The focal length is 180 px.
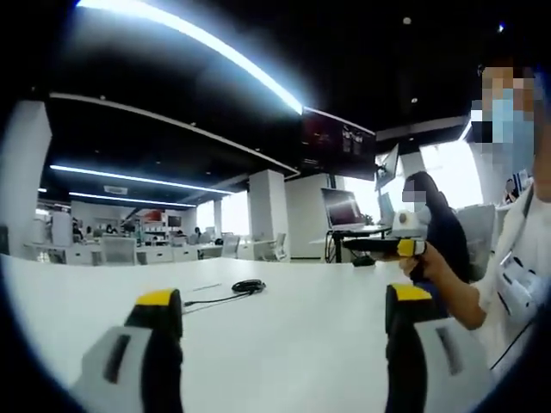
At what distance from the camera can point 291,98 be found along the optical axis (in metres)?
2.11

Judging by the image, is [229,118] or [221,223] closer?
[229,118]

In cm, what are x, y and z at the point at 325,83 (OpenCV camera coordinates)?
(68.9, -182.1, 220.9)

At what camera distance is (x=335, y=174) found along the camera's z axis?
1014mm

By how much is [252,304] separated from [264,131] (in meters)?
3.44

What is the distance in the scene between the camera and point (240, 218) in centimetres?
608.0

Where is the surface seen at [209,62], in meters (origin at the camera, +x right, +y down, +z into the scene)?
(-0.858, -1.753, 1.577)

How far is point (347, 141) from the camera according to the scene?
100.7 cm

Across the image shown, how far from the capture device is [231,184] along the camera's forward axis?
5.79 m

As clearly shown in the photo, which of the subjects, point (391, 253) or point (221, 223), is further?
point (221, 223)

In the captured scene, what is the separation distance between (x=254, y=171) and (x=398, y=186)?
13.304 ft

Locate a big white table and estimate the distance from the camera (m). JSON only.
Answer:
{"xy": [284, 317], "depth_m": 0.307}

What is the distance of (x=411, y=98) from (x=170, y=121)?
13.972ft

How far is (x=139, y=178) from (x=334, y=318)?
5700 millimetres

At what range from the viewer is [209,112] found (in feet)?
8.34

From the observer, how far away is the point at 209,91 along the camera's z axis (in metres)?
2.09

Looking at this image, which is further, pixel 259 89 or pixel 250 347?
pixel 259 89

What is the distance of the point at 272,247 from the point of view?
402.8 centimetres
